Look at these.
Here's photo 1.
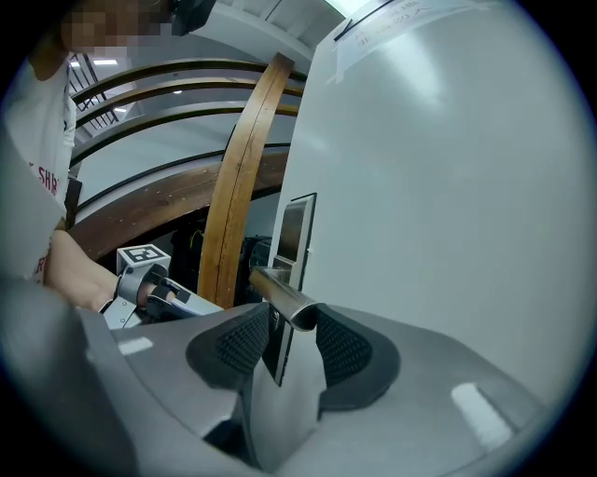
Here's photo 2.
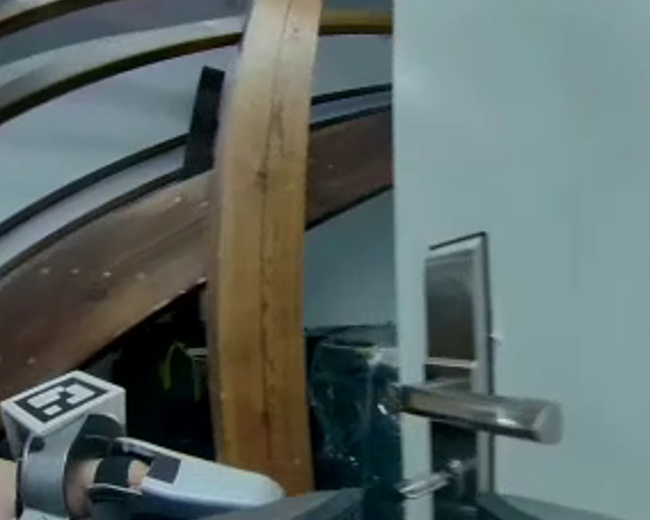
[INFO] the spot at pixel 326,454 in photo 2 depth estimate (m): 1.10
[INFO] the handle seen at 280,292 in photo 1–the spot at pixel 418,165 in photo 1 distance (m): 0.16
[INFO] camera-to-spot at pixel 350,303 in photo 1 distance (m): 0.13
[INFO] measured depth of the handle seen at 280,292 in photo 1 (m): 0.12
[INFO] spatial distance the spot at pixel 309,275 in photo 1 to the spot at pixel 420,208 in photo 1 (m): 0.15
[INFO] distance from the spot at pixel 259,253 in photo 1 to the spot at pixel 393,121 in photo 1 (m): 1.05
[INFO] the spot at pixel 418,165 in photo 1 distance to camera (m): 0.09
